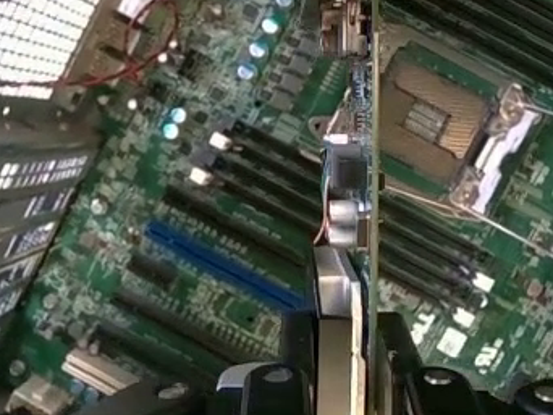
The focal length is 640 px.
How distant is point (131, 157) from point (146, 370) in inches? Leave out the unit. 4.5
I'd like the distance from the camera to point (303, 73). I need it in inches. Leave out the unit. 12.5
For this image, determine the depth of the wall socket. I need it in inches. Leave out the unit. Wall socket not found
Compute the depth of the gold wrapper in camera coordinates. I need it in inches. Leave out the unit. Not in frame
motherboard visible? Yes
